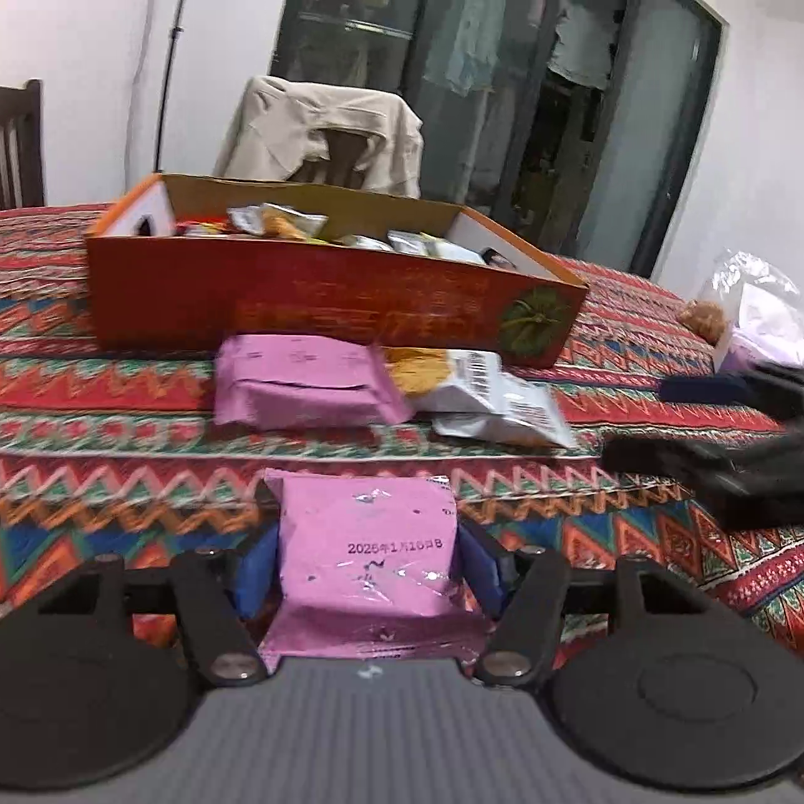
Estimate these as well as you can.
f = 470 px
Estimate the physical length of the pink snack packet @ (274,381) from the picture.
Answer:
The estimate for the length of the pink snack packet @ (274,381) is 0.085 m.
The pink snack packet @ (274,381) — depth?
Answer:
In camera coordinates, the pink snack packet @ (274,381) has a depth of 0.210 m.
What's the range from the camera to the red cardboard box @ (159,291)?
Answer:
As far as I can tell, the red cardboard box @ (159,291) is 0.228 m from the camera.
